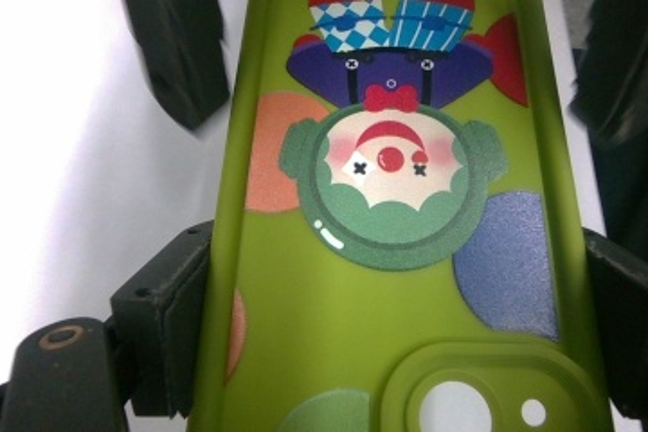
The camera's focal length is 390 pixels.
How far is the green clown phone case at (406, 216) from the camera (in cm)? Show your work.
Physical size ≈ 7.0 cm
Endpoints: (215, 216), (578, 216)
Apparent size = 578 − 215 = 363 px
Depth = focal length × physical size ÷ apparent size = 390 × 7.0 ÷ 363 = 7.5 cm
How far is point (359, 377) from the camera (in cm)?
6.8
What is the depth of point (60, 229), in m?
0.148
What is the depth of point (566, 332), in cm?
7.0
